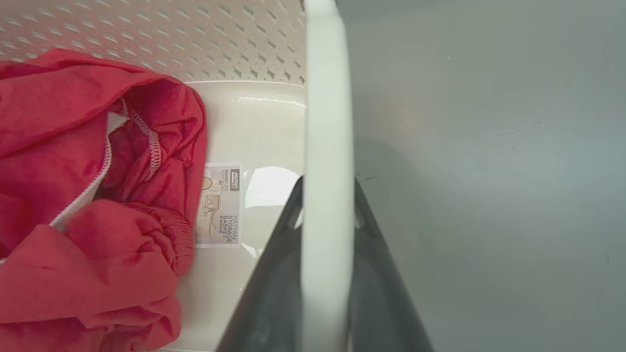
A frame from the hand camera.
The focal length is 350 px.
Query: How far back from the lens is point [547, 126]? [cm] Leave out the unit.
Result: 32.7
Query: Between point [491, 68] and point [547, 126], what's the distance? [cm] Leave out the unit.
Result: 8.0
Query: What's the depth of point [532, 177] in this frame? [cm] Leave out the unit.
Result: 32.3
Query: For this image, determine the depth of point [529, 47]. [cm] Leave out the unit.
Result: 33.4
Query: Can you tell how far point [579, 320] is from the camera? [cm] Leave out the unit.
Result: 30.5
